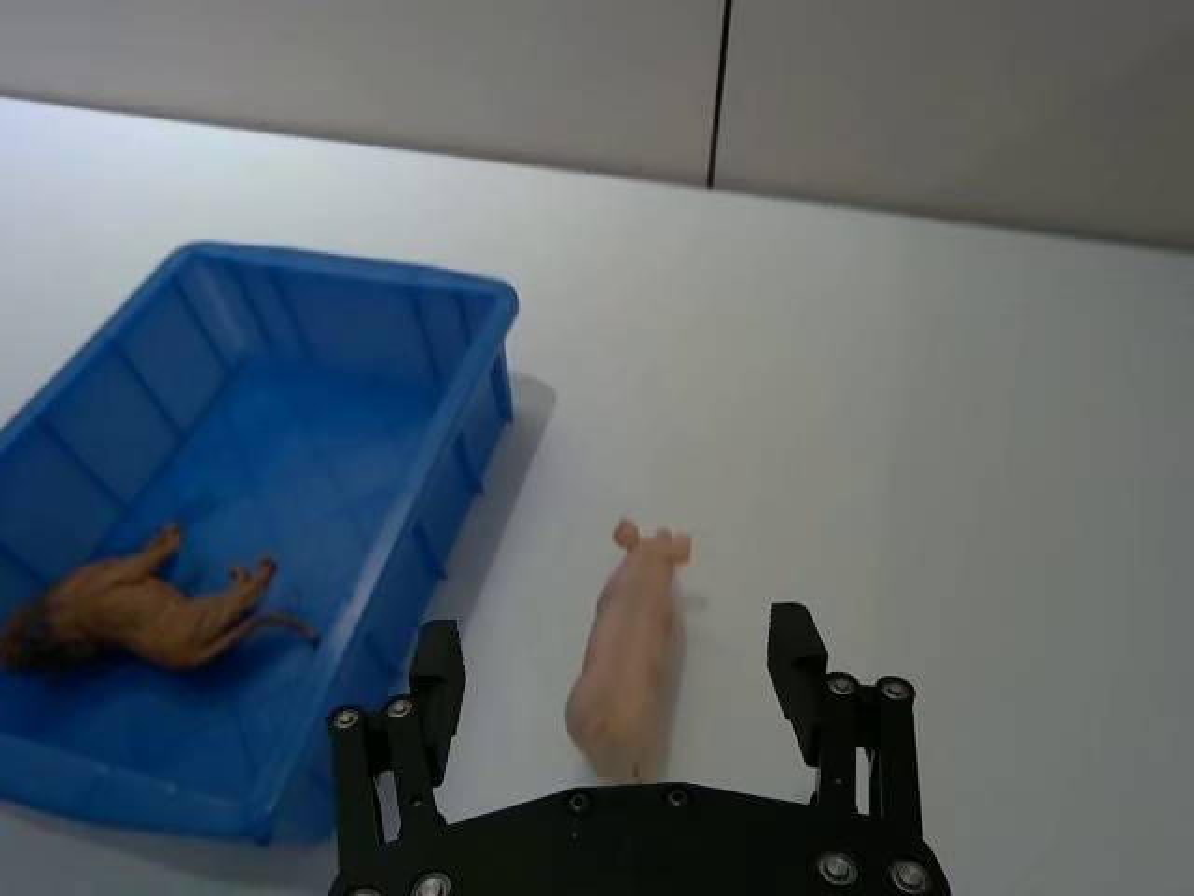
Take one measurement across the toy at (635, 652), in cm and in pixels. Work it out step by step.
Actual size: about 3.0 cm
Opposite edges: (587, 644), (668, 659)
Size in pixels = sqrt((668 - 587)^2 + (659 - 644)^2) = 82 px
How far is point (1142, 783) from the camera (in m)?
0.263
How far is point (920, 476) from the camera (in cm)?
35.1
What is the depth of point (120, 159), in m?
0.563
